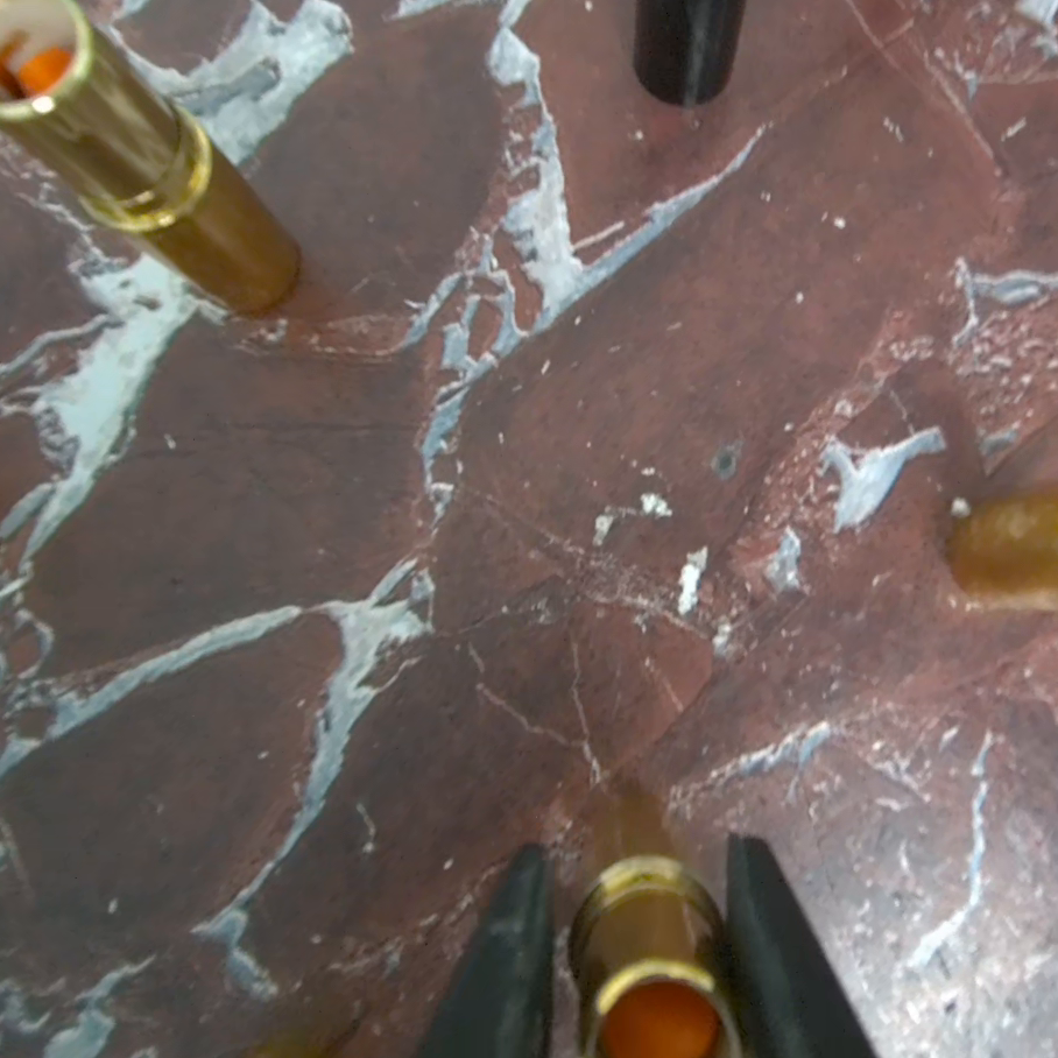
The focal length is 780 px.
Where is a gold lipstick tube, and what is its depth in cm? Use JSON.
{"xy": [51, 84], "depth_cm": 9.3}
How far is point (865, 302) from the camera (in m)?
0.151
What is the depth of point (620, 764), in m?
0.133
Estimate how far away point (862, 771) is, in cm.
13.4
